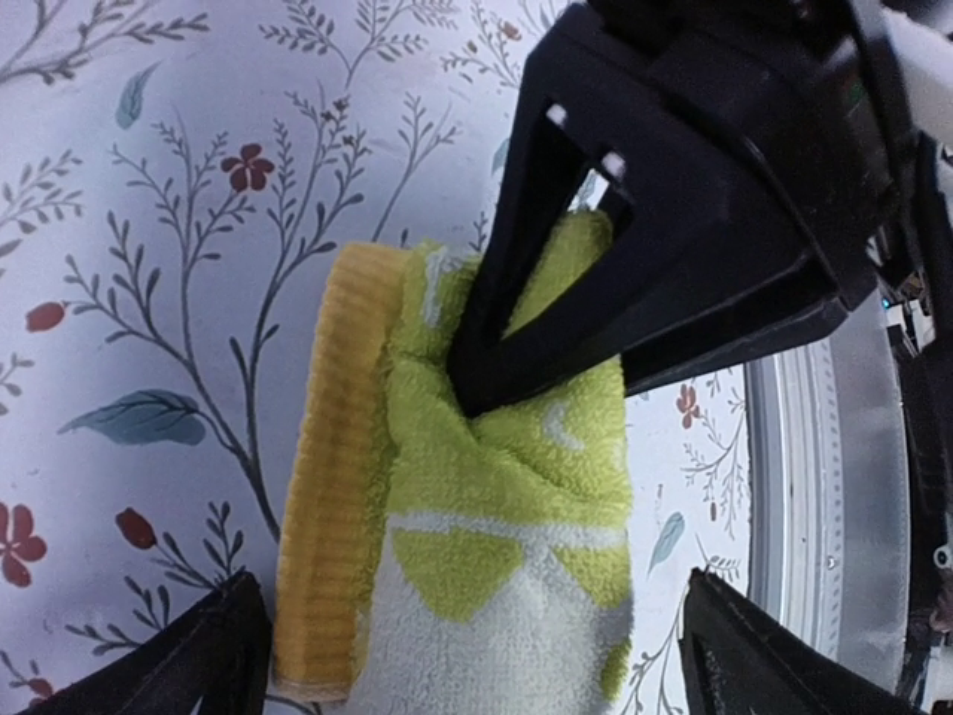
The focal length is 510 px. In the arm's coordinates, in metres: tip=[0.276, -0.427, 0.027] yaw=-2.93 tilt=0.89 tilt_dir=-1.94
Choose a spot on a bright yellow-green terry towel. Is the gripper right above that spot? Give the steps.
Bright yellow-green terry towel: pixel (492, 572)
Where the gripper would land: (474, 607)
Offset right in the picture ~ -0.004 m
Offset up in the picture ~ 0.009 m
Picture right, in the arm's axes = (cos(yaw), sin(yaw)) = (cos(-2.93), sin(-2.93)) = (-0.978, -0.210)
Picture up, in the arm's axes = (-sin(yaw), cos(yaw)) = (0.210, -0.978)
Move = offset right * picture right + offset up * picture up = -0.004 * (-0.978, -0.210) + 0.009 * (0.210, -0.978) = (0.006, -0.008) m
Goal = tip + move = (0.276, -0.427) + (0.006, -0.008) = (0.282, -0.435) m
Distance to move = sqrt(0.006**2 + (-0.008)**2) = 0.010 m
Lined up (within 0.02 m)? 0.010 < 0.02, so yes
